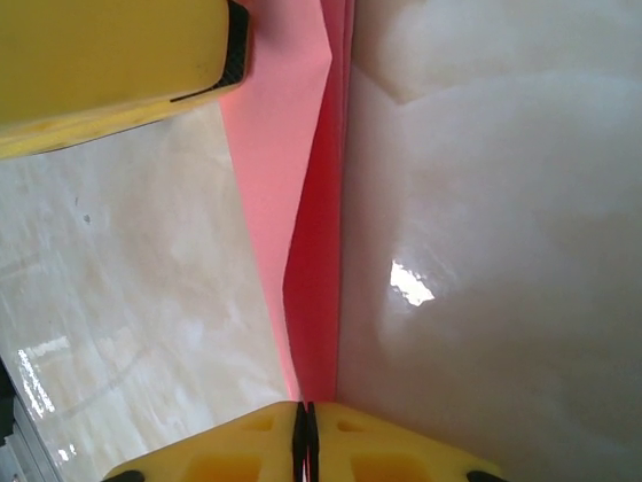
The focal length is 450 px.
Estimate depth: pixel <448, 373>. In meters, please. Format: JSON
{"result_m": 0.078}
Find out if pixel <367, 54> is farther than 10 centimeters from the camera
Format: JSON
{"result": false}
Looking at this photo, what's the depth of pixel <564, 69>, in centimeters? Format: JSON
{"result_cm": 6.0}
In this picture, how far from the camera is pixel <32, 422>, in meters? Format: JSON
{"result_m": 0.272}
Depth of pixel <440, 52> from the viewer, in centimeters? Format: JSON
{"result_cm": 7.0}
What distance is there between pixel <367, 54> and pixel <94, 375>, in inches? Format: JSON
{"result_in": 6.9}
